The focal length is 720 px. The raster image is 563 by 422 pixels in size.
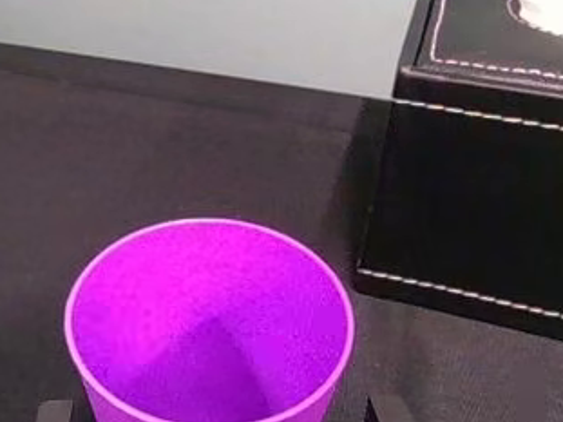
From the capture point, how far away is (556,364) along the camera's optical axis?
26.4 cm

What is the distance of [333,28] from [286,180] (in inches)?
13.75

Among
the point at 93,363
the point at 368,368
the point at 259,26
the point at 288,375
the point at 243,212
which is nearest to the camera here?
the point at 93,363

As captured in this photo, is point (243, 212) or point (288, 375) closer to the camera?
point (288, 375)

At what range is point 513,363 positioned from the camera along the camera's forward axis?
0.263 meters

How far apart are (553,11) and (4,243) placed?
0.224 m

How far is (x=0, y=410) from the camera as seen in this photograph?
0.737ft

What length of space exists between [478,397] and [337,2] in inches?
17.95

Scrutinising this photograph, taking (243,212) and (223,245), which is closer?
(223,245)

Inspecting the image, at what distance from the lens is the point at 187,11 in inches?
26.42

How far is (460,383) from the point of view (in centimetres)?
25.3

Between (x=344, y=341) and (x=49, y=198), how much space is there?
199mm

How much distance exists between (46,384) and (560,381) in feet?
0.574

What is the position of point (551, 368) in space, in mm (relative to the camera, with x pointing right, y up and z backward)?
(92, -54, -262)

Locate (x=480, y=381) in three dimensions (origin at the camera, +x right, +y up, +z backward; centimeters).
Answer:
(6.7, -5.8, -25.5)

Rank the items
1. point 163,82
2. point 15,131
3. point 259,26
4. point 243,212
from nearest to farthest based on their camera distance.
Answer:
point 243,212
point 15,131
point 163,82
point 259,26

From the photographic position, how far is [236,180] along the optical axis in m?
0.333

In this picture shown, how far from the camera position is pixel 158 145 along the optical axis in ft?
1.148

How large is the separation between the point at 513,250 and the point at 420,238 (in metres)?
0.030

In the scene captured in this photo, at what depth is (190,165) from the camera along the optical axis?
340 mm

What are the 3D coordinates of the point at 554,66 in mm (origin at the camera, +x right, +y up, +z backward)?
(82, 44, -230)

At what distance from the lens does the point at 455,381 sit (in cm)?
25.4

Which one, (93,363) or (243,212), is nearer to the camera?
(93,363)
